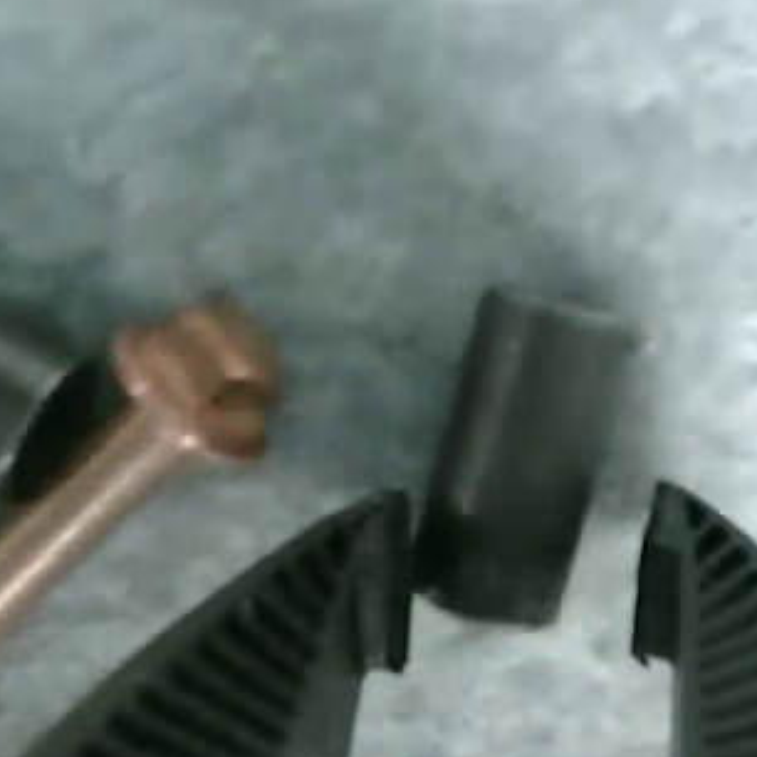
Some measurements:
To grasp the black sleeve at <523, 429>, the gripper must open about 1.7 centimeters.
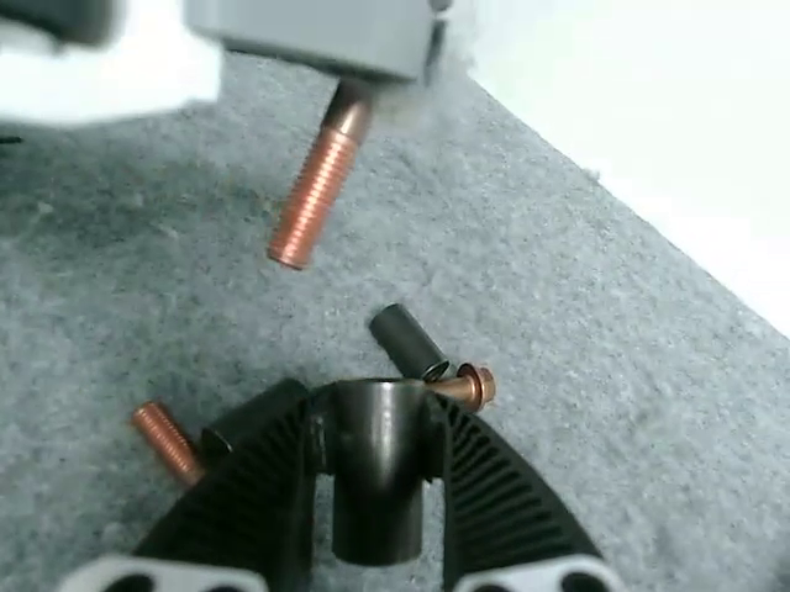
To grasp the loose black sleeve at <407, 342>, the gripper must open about 1.8 centimeters.
